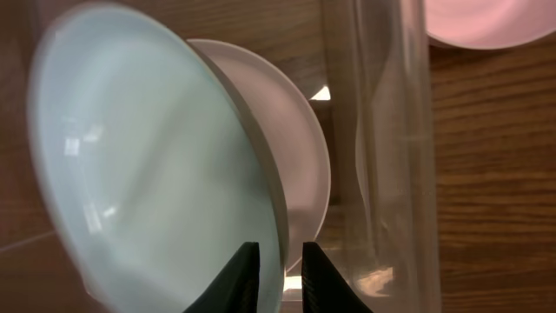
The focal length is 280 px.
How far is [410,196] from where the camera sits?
211 millimetres

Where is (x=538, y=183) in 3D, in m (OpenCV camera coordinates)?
(0.184, 0.020, 0.196)

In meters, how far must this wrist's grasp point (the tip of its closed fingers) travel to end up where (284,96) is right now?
0.121

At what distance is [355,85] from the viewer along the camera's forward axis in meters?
0.207

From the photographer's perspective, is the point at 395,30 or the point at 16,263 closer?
the point at 395,30

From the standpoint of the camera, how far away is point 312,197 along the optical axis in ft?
0.657

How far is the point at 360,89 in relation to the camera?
0.207 metres

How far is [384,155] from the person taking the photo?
0.689 feet

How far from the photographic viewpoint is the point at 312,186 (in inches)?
7.83

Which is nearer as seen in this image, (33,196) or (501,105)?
(501,105)

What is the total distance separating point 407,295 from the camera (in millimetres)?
221

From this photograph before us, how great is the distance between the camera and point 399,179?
8.29 inches

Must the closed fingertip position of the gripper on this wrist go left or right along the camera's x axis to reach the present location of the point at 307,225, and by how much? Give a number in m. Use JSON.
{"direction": "right", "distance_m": 0.024}

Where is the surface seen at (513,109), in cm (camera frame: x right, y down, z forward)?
(16.5, -3.1, 19.3)

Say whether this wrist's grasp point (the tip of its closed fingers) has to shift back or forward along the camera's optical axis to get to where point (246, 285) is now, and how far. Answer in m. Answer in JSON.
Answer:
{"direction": "back", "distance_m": 0.025}

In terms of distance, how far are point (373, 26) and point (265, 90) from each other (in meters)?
0.091

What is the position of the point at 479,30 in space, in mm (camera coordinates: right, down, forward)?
(139, -85, 190)

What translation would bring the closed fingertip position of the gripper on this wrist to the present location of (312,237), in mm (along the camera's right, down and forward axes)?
(27, 25, 108)

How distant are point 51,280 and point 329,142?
301mm

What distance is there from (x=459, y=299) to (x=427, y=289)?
0.078 feet

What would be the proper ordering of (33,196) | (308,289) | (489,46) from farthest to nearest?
(33,196), (489,46), (308,289)

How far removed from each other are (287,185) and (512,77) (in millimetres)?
171

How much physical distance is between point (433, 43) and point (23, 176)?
368 millimetres

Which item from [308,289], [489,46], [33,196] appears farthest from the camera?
[33,196]

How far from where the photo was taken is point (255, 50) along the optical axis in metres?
0.215

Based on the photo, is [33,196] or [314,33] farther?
[33,196]

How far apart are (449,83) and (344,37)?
0.081m
